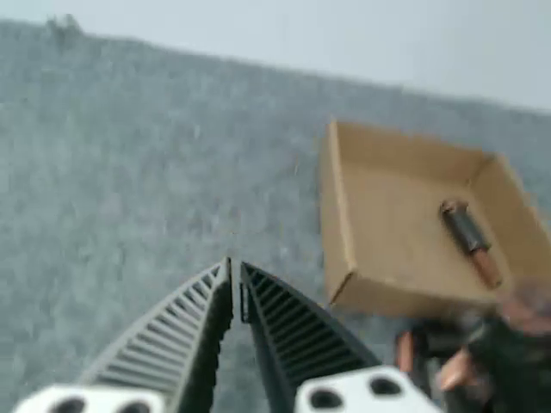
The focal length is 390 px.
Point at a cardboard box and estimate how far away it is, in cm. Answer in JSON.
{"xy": [424, 171], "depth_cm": 35.9}
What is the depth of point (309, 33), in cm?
46.4
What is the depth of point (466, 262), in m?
0.304
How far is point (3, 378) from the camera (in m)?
0.190
